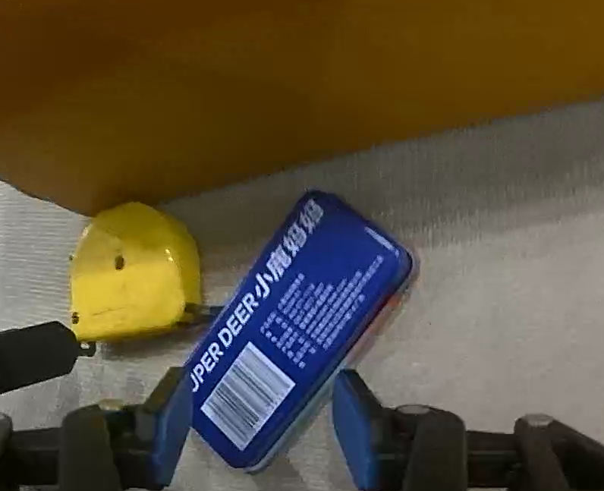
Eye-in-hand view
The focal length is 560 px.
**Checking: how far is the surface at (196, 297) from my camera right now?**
20.9 cm

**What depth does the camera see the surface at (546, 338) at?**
16.4 cm

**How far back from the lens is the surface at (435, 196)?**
19.0 cm

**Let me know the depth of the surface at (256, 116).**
16.7 cm

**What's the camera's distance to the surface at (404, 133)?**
18.6 cm

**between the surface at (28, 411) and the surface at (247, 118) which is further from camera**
the surface at (28, 411)

